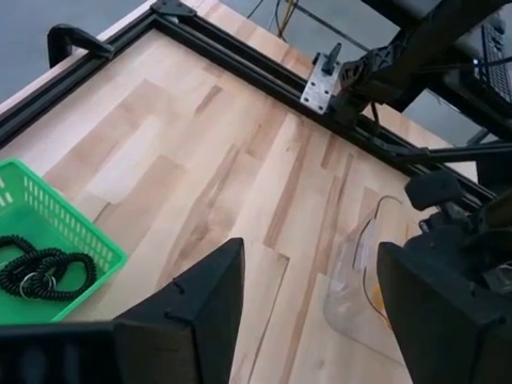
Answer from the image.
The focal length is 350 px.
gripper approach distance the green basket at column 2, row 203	22.6 cm
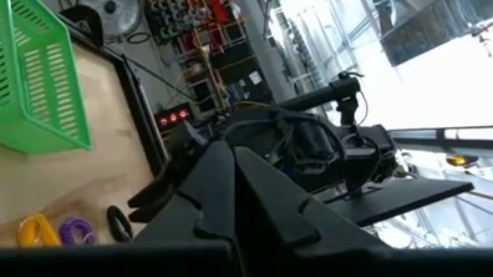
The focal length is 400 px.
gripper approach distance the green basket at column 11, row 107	19.1 cm
